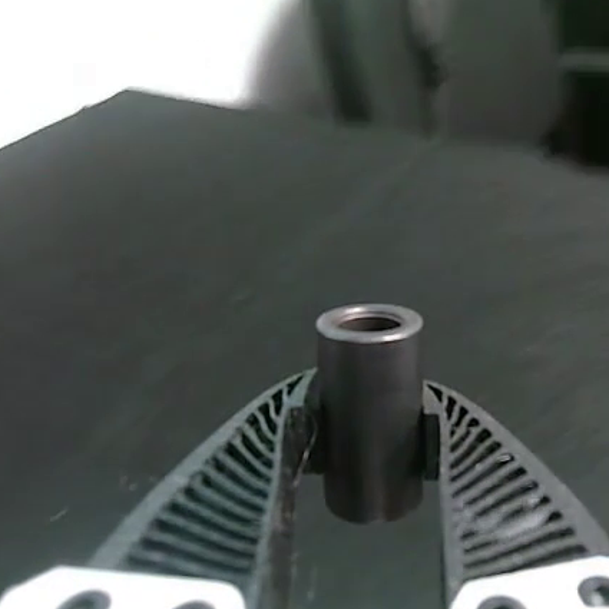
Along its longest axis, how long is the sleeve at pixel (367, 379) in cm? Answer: 4.1
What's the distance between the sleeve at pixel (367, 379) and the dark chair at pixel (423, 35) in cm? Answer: 69.4
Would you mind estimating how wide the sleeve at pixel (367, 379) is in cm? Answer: 2.0
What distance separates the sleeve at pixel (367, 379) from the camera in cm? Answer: 11.5
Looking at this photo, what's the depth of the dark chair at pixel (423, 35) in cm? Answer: 74.1
